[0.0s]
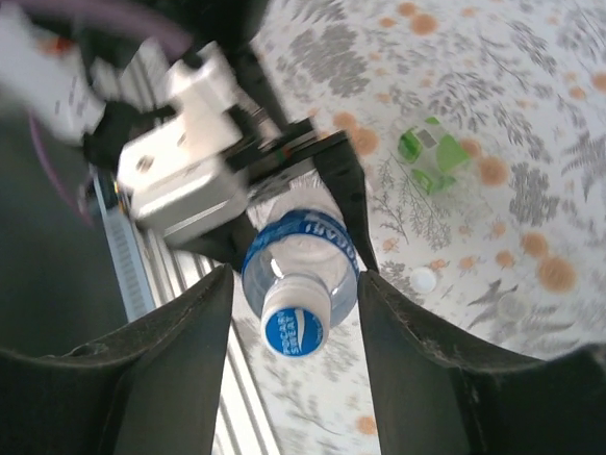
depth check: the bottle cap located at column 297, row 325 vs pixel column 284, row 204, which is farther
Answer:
pixel column 284, row 204
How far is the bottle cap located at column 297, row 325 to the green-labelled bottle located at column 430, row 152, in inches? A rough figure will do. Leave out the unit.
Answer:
15
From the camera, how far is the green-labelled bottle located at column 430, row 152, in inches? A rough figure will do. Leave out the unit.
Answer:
19
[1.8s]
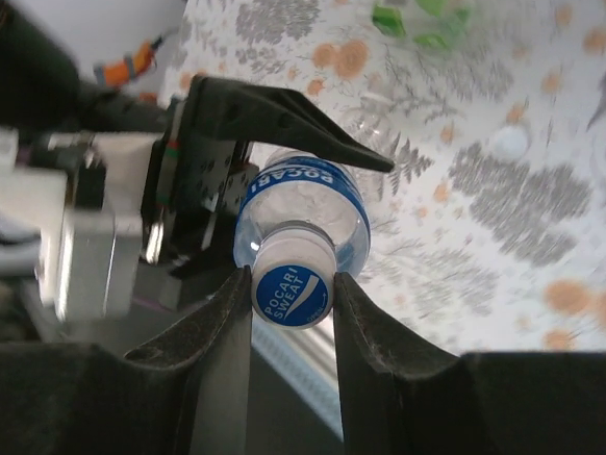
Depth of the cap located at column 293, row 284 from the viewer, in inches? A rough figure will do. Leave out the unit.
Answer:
5
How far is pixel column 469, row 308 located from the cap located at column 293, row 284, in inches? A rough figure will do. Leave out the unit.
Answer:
13
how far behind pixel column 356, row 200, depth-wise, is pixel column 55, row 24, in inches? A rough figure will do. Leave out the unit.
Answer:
17
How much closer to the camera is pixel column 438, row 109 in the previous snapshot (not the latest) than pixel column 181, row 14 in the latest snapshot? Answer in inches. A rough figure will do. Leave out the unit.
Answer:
7
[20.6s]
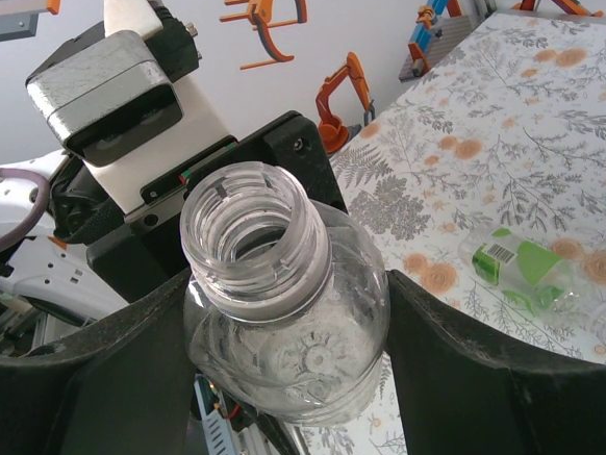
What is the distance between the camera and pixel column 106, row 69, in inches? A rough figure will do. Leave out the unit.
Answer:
5
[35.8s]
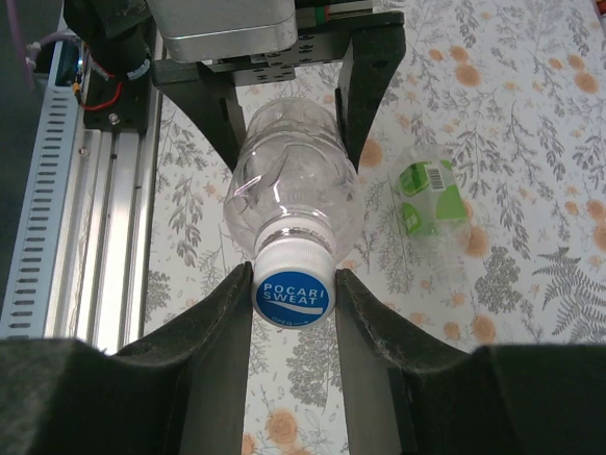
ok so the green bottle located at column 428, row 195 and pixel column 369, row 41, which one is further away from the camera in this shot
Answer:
green bottle located at column 428, row 195
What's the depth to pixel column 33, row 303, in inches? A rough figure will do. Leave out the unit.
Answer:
16
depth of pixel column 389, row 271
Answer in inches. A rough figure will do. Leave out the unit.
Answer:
19
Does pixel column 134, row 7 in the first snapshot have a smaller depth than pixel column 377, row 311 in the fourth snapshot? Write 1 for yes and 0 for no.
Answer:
0
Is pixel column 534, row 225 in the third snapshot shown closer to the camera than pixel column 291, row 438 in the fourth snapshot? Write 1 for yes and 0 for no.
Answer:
0
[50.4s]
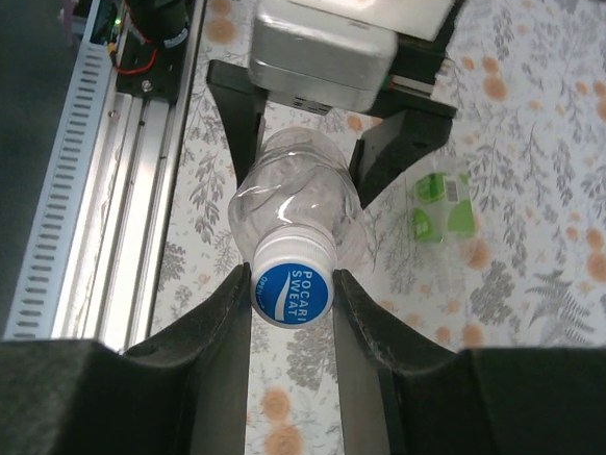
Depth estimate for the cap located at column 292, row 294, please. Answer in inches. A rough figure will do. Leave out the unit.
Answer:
5
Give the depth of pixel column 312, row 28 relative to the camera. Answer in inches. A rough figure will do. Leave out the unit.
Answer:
4
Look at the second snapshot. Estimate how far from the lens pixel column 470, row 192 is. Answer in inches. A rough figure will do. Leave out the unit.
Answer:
15
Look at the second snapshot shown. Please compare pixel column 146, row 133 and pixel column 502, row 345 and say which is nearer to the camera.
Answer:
pixel column 146, row 133
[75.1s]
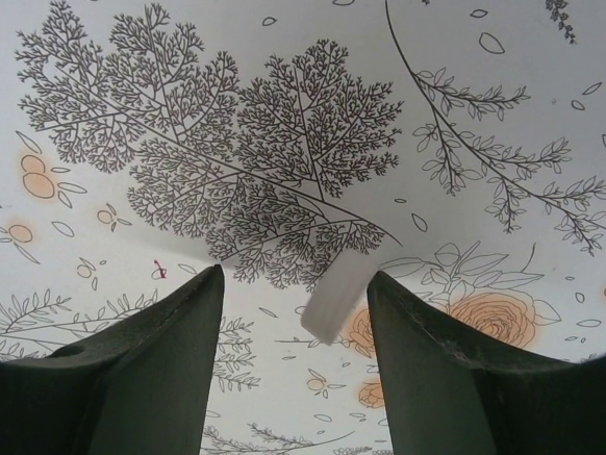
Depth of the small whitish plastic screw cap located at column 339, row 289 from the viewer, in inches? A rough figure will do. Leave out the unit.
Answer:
6
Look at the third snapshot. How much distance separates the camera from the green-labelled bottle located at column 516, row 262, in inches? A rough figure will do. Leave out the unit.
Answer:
16
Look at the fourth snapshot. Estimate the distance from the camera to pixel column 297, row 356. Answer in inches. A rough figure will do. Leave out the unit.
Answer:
17
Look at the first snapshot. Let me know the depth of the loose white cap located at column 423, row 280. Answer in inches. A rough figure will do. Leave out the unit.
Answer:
20
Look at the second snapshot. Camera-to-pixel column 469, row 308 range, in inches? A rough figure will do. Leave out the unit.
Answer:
15
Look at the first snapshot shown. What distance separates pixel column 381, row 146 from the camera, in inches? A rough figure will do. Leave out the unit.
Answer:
22
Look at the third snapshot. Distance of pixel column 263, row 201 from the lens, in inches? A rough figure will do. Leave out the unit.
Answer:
4
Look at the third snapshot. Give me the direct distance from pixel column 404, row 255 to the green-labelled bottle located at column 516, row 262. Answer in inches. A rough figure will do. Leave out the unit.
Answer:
7
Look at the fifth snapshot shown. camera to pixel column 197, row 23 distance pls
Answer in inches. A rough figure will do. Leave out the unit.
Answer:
21
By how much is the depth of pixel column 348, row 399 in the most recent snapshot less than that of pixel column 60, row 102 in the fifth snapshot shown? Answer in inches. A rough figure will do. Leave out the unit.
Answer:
11
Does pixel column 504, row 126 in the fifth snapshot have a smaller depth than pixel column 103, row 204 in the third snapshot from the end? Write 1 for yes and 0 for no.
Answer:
0
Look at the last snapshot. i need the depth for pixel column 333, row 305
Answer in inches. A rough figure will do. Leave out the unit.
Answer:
6
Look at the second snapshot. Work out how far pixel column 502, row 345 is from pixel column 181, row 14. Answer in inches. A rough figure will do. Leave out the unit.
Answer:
30
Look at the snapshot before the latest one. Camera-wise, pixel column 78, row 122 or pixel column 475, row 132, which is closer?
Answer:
pixel column 78, row 122
